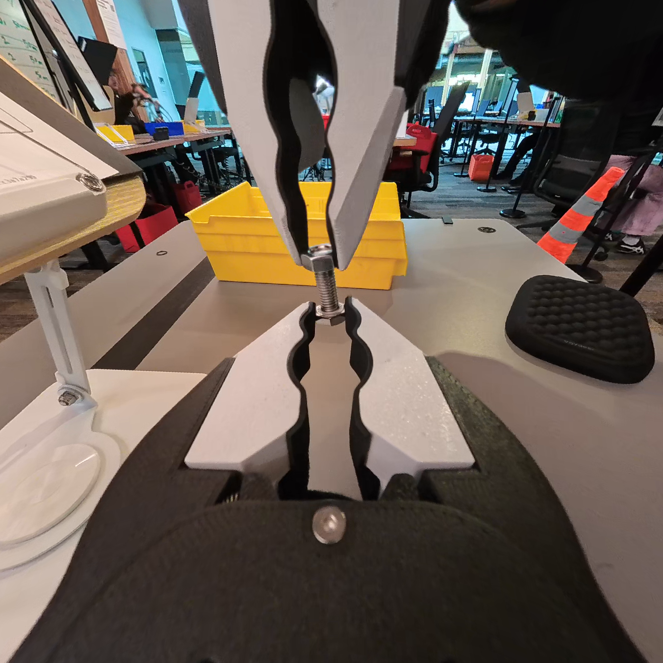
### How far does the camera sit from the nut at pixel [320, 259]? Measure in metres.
0.124

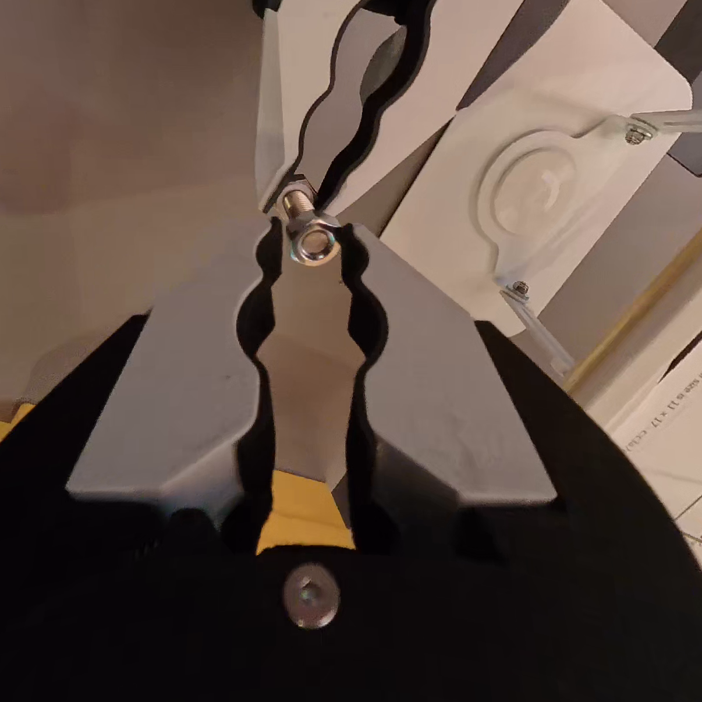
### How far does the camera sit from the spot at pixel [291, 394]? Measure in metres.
0.388

